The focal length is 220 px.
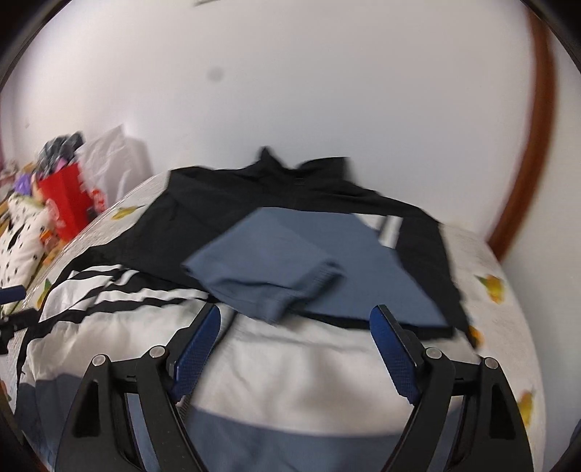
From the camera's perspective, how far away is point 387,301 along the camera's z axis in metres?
0.22

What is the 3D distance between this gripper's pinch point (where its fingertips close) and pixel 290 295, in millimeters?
85

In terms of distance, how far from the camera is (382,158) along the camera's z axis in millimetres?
421

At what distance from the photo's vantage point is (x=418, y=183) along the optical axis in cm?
43.3

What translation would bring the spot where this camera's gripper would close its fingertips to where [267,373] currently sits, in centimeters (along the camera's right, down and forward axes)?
(-2.3, 7.3, 3.7)

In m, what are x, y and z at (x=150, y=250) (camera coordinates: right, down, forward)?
(-0.204, 0.009, 0.270)

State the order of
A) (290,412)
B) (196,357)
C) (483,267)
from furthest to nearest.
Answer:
(483,267) > (290,412) > (196,357)

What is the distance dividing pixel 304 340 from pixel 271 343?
3.3cm

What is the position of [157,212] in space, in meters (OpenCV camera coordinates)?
(-0.235, -0.055, 0.330)

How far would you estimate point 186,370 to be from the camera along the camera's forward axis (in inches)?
2.51

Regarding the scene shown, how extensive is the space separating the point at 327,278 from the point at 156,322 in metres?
0.19

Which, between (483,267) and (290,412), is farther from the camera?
(483,267)

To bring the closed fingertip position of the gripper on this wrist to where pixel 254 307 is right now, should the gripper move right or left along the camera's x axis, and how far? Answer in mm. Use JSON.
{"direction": "left", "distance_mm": 40}

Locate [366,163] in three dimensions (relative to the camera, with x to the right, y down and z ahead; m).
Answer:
(0.153, -0.171, 0.435)

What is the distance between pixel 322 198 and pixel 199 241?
0.24 m

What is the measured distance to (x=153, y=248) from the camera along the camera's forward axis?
274 mm

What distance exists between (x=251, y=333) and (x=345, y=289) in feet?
0.36

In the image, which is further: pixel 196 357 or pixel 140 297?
pixel 140 297

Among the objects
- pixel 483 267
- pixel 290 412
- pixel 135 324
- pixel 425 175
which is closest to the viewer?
pixel 290 412

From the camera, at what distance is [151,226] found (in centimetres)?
30.3

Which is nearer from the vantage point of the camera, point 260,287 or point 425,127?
point 260,287

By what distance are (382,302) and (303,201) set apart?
0.25 metres

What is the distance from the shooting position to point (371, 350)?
0.20 m

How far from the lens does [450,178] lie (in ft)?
1.33

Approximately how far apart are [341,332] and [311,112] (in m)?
0.40

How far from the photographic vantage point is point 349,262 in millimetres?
266

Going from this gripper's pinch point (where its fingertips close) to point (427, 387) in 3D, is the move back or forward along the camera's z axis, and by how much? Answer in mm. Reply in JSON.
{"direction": "back", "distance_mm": 78}
